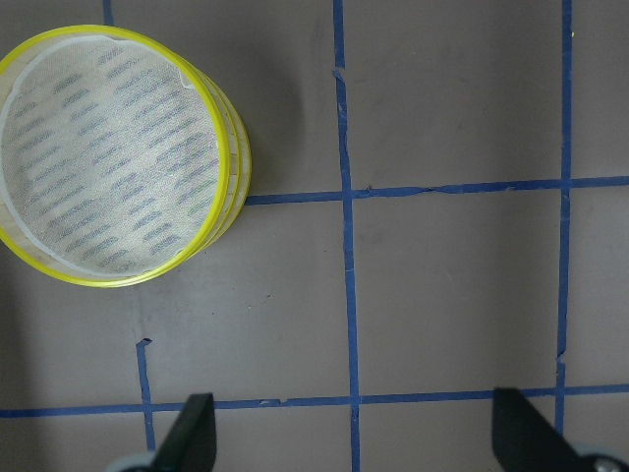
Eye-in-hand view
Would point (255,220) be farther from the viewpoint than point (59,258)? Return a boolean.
True

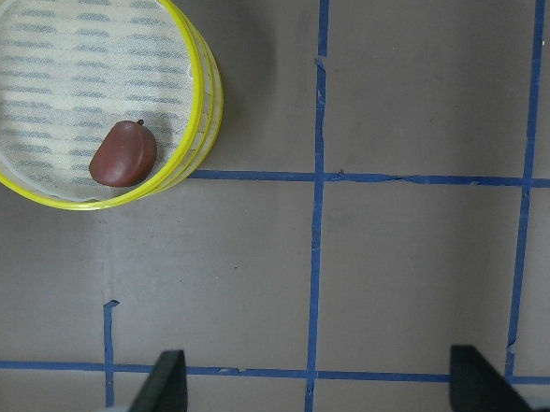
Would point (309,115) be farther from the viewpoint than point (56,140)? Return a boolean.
True

